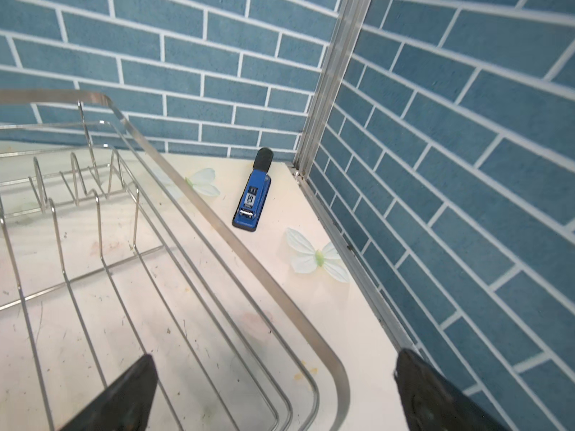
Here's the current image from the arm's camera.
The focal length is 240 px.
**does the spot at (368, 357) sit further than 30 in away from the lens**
no

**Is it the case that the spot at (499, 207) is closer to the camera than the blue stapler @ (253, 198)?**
yes

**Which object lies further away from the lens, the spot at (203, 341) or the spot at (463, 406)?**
the spot at (203, 341)

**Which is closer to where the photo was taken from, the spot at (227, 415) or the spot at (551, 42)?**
the spot at (227, 415)

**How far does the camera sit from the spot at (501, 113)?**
10.5 in

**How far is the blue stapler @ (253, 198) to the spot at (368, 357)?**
9.3 in

